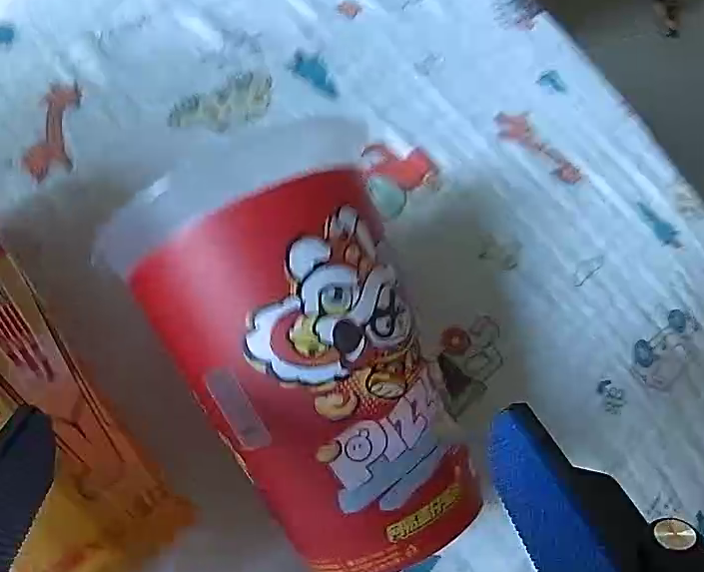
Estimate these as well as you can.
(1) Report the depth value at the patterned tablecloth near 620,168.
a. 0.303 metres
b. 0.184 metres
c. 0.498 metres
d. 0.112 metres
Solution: a
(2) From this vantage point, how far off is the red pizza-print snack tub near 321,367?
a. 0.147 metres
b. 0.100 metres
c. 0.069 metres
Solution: a
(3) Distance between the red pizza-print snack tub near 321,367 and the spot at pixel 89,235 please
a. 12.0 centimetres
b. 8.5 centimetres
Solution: a
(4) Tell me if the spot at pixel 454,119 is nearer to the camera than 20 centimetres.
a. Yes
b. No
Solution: b
